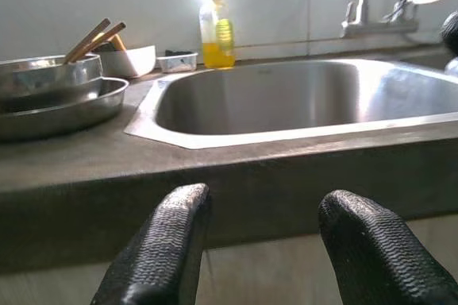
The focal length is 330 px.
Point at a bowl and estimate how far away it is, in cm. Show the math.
Position in the image: (132, 63)
Edge pixels: (126, 50), (129, 77)
Span in the image = √((129 − 126)² + (77 − 50)²) = 27 px
Real span ≈ 5.0 cm
Depth = focal length × real span / span in the image = 330 × 5.0 / 27 = 61.1 cm
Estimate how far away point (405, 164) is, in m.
0.25
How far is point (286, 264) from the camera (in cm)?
31.4
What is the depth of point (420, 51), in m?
0.73
